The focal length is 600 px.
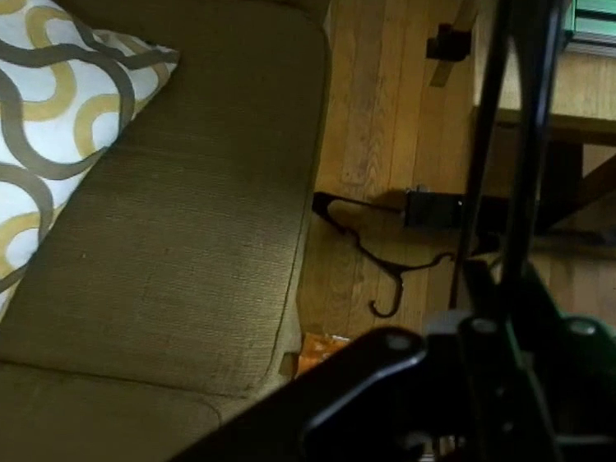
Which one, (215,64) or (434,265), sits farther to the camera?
(434,265)

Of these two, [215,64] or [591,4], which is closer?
[591,4]

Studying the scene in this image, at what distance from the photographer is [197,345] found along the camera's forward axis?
2.640 feet

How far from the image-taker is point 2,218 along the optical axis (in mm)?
735

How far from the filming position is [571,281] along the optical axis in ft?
4.228

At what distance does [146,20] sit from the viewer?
90.0 cm

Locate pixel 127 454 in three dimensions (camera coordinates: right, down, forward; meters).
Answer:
(-0.223, 0.279, 0.786)

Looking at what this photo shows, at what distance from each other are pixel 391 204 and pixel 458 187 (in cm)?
15.6

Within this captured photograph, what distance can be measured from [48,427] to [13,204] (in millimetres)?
284

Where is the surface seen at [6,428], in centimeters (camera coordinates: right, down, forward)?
(-37.1, 24.7, 80.5)

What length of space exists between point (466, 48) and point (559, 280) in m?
0.816

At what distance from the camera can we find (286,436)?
9.5 centimetres

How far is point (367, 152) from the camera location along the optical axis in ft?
4.435

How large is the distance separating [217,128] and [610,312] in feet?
3.125

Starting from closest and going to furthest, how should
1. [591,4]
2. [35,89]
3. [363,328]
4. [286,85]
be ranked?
[591,4] < [35,89] < [286,85] < [363,328]

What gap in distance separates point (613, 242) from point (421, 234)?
39.8 centimetres

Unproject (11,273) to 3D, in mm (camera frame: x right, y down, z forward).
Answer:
(-349, 51, 774)

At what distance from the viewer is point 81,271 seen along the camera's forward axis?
0.825 meters

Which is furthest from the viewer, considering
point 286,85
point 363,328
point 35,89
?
point 363,328

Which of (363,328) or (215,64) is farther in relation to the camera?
(363,328)

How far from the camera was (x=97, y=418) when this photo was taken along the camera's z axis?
2.621ft

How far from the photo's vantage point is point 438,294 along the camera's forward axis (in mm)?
1284

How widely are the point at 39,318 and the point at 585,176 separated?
32.63 inches
